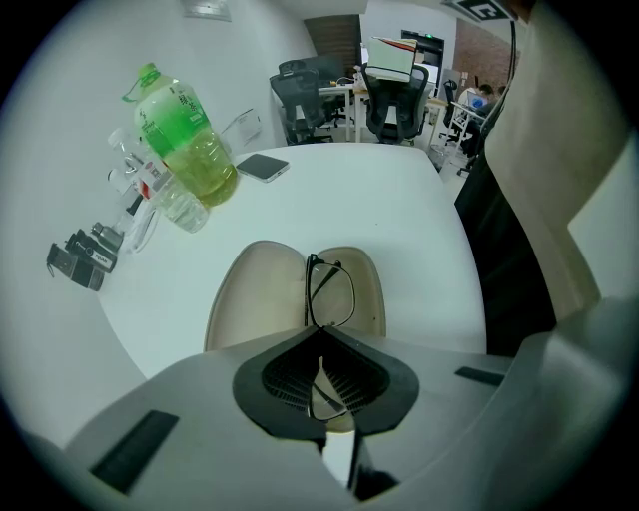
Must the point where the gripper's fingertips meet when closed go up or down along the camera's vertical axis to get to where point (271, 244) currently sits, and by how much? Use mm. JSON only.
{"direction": "up", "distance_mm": 64}

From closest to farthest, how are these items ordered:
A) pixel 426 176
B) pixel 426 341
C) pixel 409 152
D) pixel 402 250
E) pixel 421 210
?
pixel 426 341
pixel 402 250
pixel 421 210
pixel 426 176
pixel 409 152

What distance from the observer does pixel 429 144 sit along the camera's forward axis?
1282 mm

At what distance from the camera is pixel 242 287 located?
0.460 feet

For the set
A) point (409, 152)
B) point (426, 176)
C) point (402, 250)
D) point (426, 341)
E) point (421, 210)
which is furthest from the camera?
point (409, 152)

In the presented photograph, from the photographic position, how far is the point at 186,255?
230mm

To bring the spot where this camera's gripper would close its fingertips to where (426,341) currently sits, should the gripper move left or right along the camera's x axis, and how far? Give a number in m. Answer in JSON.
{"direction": "right", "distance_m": 0.108}

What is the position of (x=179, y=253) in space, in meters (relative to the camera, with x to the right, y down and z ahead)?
(-0.278, -0.002, 0.235)

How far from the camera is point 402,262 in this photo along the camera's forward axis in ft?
0.574

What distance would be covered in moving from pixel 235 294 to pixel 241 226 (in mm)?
149

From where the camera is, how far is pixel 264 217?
0.242 meters

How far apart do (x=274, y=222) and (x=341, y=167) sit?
7.15 inches

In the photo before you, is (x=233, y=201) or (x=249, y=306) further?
(x=233, y=201)

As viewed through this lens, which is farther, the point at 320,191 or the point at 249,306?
the point at 320,191

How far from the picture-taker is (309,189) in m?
0.261

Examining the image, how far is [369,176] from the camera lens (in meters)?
0.261

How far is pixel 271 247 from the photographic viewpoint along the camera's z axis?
162 mm

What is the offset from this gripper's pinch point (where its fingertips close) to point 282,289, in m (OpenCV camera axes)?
(-0.048, -0.014, 0.048)

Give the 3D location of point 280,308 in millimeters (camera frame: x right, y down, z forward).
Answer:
(-41, 58, 151)

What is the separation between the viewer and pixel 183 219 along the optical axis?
22.0 cm

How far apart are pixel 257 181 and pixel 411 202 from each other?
31.1cm

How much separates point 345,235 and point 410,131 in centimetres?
157.3

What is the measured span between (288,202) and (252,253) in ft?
0.444

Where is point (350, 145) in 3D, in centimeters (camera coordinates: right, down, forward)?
(8.0, -27.6, 32.8)

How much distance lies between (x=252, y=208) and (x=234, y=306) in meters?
0.193

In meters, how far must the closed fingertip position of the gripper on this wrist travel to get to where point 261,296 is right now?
0.081

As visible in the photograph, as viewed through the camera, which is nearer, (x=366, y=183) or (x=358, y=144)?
(x=366, y=183)
